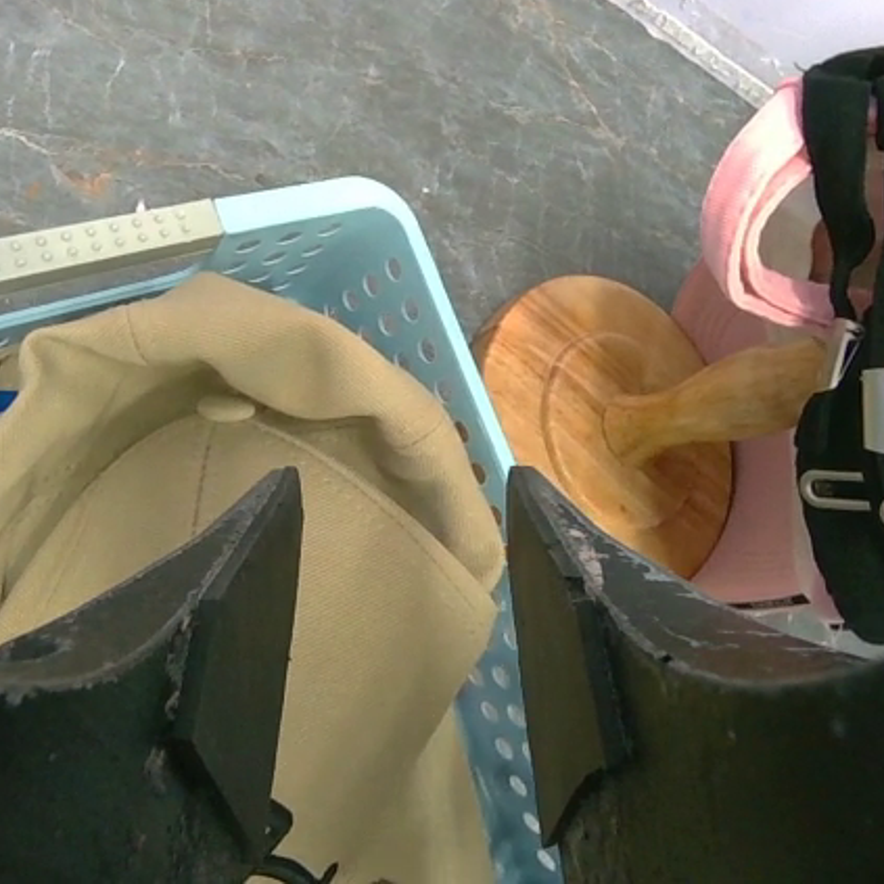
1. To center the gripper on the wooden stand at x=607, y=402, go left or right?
Right.
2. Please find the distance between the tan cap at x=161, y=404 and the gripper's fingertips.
Around 3.9 in.
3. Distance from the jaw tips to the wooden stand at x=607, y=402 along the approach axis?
Around 5.8 in.
